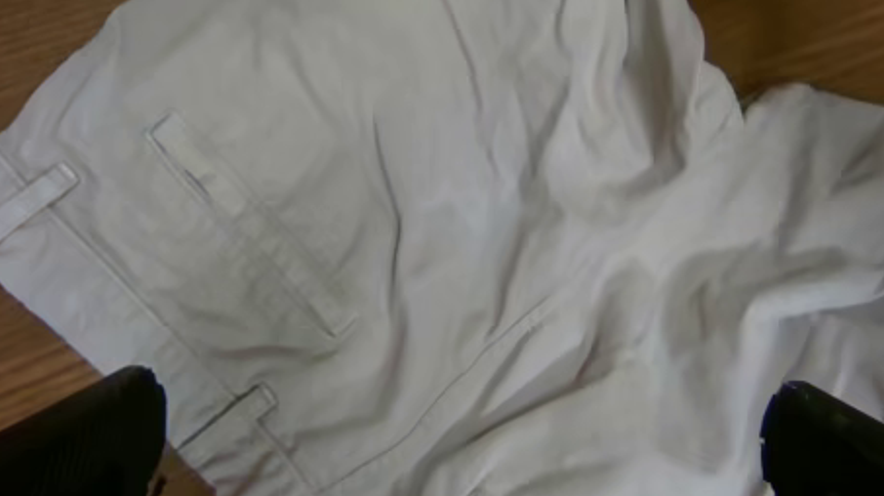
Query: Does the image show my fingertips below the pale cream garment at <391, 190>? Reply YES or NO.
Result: YES
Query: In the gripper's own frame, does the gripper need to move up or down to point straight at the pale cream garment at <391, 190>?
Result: down
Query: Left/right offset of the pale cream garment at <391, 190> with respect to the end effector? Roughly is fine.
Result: left 0.04 metres
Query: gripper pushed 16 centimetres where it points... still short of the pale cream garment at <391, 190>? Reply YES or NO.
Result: YES
